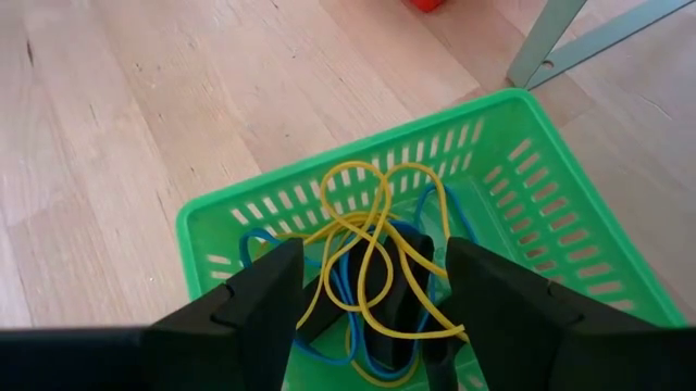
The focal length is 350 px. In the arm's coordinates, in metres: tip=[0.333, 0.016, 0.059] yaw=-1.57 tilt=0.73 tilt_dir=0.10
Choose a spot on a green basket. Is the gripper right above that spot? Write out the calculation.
Green basket: pixel (522, 206)
Where the gripper would land: (381, 276)
Gap right in the picture ≈ 0.067 m
Gap up in the picture ≈ 0.032 m
Picture right, in the arm's axes = (cos(yaw), sin(yaw)) = (cos(-1.57), sin(-1.57)) = (0.001, -1.000)
Picture up, in the arm's axes = (-sin(yaw), cos(yaw)) = (1.000, 0.001)
Move = gap right * picture right + gap up * picture up = 0.067 * (0.001, -1.000) + 0.032 * (1.000, 0.001) = (0.032, -0.067) m
New position = tip + move = (0.333, 0.016) + (0.032, -0.067) = (0.365, -0.051) m
Length of the move = sqrt(0.032^2 + (-0.067)^2) = 0.074 m
Lined up (within 0.02 m)? 0.074 >= 0.02, so no
